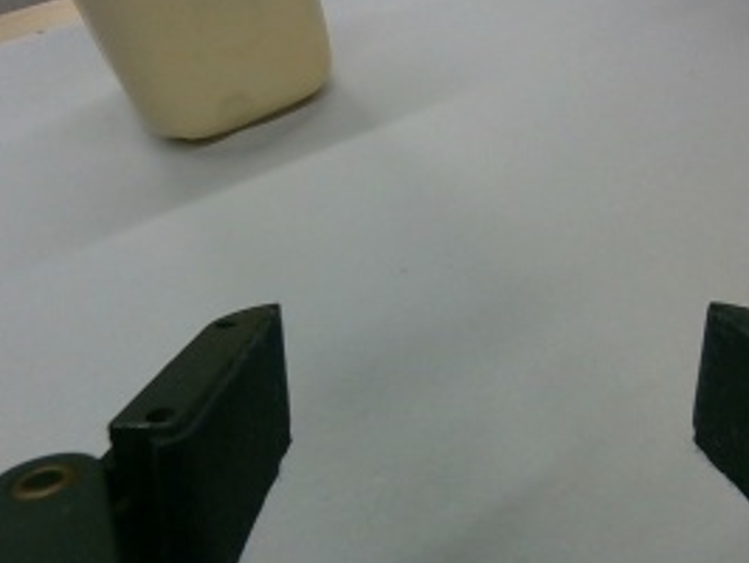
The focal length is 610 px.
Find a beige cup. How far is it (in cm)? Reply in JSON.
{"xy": [206, 26], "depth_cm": 21.5}
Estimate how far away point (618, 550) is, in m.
0.141
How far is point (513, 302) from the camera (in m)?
0.189
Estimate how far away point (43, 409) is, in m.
0.174
